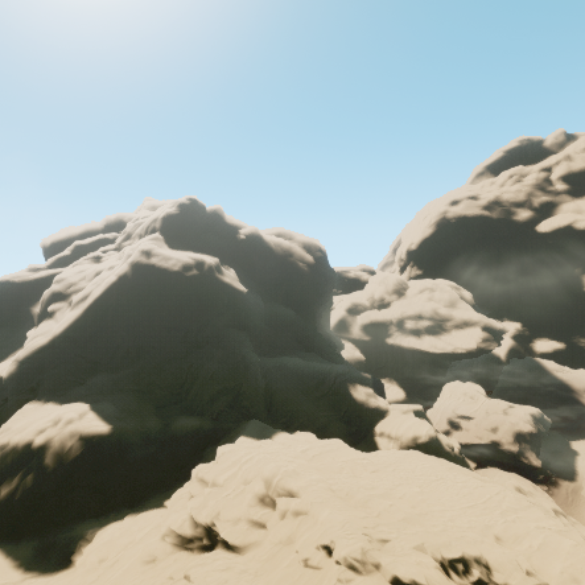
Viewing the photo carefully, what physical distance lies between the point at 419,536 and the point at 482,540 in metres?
4.24

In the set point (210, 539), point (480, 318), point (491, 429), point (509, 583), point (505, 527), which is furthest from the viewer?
point (480, 318)

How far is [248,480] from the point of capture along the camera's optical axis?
2613 cm

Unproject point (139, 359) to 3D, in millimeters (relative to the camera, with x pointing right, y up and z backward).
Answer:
(-15587, -6891, -42735)

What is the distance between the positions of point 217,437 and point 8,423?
1637cm

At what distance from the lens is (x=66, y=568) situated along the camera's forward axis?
24859 mm

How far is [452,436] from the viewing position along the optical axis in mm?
59050

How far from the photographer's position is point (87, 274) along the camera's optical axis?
1971 inches

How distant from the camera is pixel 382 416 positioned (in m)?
47.4

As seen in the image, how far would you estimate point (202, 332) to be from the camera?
46302mm

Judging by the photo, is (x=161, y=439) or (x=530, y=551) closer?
(x=530, y=551)

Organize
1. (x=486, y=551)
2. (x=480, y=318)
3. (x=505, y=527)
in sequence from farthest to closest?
1. (x=480, y=318)
2. (x=505, y=527)
3. (x=486, y=551)

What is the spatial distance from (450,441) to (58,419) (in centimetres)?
3593

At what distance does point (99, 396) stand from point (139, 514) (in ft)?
41.3

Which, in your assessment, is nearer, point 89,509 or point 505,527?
point 505,527

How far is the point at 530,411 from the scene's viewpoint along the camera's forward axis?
6086 centimetres

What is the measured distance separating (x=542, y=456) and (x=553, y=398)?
60.7 ft

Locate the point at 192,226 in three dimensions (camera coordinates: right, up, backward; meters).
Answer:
(-14.48, 9.37, -60.18)

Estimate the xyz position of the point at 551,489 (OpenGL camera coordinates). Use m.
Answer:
(30.21, -23.10, -50.46)

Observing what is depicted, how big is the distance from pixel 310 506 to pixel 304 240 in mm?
55627

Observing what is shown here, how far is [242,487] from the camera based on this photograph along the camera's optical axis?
2558cm

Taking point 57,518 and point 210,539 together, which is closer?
point 210,539

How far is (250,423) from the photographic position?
37.0 m
